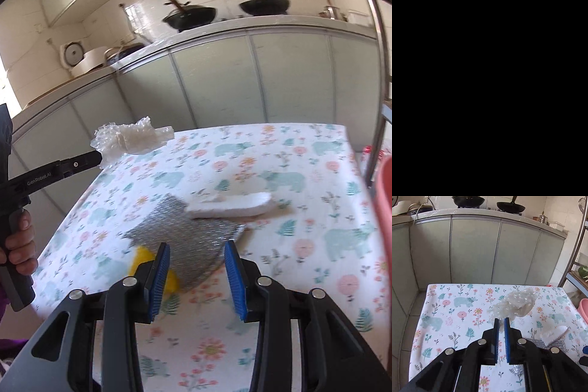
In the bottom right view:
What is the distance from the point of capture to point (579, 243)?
0.425 m

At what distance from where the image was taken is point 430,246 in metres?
0.711

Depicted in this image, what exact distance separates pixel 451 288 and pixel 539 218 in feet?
4.335

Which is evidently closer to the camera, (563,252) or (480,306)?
(480,306)

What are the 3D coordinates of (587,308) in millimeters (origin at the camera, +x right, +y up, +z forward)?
(485, -72, 365)

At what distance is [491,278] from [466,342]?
2.918 feet

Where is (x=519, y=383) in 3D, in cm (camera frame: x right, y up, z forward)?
(4.6, -15.9, 13.3)

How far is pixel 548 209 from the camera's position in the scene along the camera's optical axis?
97.4 cm

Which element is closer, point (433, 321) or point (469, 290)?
point (433, 321)

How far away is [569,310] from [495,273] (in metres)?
0.799

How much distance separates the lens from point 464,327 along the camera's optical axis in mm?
222

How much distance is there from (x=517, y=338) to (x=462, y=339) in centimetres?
15.1

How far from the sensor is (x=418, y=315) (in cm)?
75.0

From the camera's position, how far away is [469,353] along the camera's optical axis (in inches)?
2.50

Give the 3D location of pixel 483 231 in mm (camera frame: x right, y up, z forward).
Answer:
(-63, 496, 740)

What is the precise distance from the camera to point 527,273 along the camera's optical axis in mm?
1086

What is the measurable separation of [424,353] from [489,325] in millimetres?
159

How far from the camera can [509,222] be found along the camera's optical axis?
0.718 m

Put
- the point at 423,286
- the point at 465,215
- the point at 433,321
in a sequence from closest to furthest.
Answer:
1. the point at 433,321
2. the point at 465,215
3. the point at 423,286

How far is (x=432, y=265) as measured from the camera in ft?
2.692

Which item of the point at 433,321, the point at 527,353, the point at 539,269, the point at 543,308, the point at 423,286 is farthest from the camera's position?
the point at 539,269

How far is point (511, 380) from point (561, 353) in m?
0.139

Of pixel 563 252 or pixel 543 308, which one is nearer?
pixel 543 308
